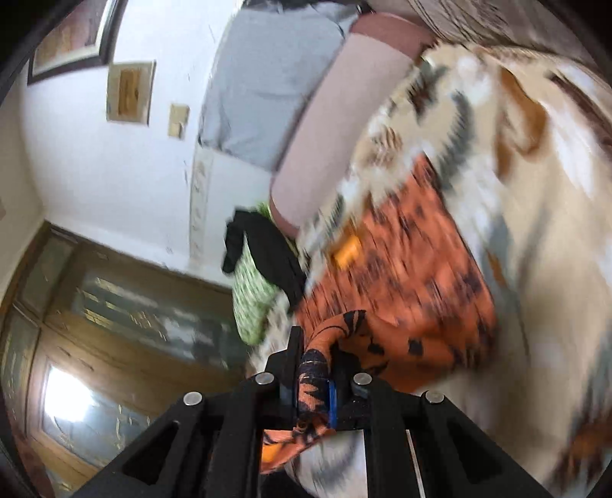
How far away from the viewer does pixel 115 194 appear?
101.4cm

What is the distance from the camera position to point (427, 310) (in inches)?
8.30

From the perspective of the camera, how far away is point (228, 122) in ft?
2.164

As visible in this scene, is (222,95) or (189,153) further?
(189,153)

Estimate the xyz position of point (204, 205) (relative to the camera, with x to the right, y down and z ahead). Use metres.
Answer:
(-0.547, -0.330, 1.094)

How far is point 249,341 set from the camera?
1007mm

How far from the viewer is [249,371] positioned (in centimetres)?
96.4

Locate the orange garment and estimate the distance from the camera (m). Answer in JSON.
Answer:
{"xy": [413, 276], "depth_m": 0.251}

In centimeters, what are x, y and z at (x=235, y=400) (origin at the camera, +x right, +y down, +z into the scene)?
(-2.3, 4.1, 6.2)

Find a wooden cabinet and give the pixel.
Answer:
(96,326)

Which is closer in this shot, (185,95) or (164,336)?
(185,95)

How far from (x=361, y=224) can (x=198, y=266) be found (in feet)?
4.486

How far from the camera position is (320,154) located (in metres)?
0.581

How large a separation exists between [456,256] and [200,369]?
4.664 feet

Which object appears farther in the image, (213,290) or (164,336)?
(213,290)

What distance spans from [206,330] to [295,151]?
1191mm

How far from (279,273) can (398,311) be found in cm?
53.8

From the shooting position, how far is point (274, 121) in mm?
621

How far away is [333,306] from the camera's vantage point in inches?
17.20
